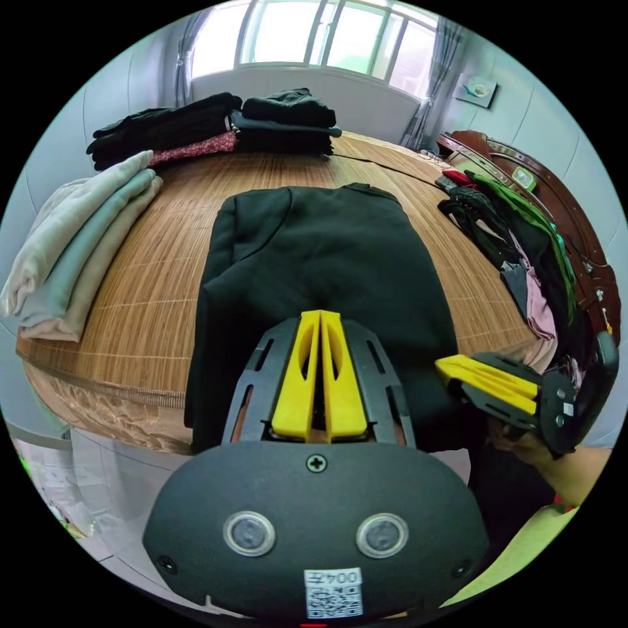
Relative to the camera, the spot at pixel (x=348, y=182) sits at a depth of 0.424 metres.
The spot at pixel (x=453, y=286) lies at roughly 0.290 metres from the camera.
Seen from the camera, the spot at pixel (x=361, y=420) lies at a depth of 0.063 metres.
